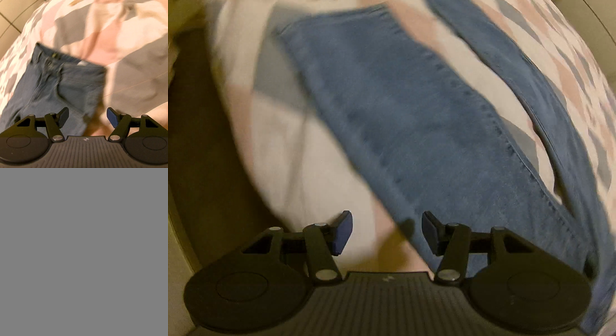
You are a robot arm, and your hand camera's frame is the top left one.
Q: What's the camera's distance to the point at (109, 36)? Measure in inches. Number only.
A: 7.5
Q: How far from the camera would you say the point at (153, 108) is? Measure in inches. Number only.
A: 5.4
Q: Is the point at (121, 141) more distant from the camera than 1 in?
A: Yes.
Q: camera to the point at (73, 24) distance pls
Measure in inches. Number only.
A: 9.5
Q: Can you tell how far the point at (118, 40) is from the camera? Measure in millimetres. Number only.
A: 169
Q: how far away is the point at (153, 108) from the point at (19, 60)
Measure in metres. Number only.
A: 0.721
